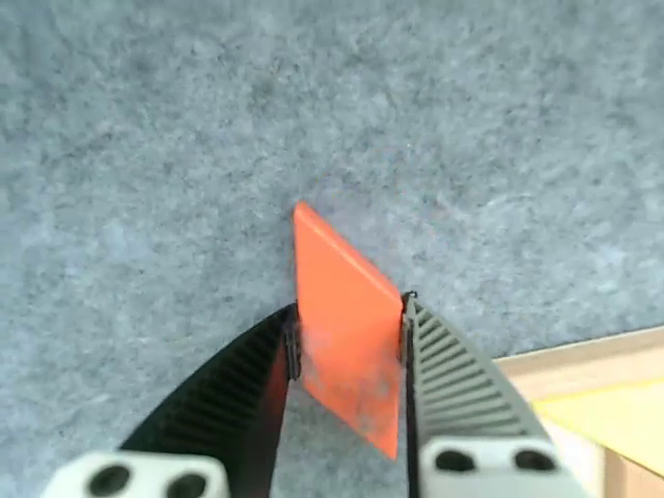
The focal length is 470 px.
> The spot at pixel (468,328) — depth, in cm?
around 13 cm
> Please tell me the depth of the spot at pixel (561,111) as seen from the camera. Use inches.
around 4 in
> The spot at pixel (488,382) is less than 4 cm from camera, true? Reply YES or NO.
NO
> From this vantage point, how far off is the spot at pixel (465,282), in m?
around 0.12 m
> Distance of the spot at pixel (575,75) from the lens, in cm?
around 10 cm
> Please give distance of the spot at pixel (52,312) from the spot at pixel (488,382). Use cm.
around 11 cm
